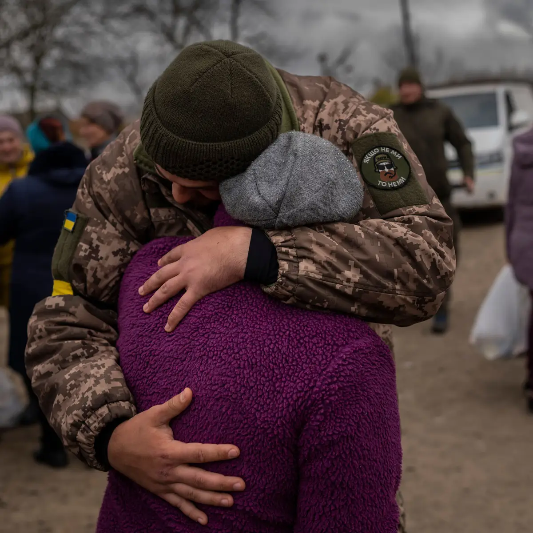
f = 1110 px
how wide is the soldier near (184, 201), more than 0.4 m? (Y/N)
Y
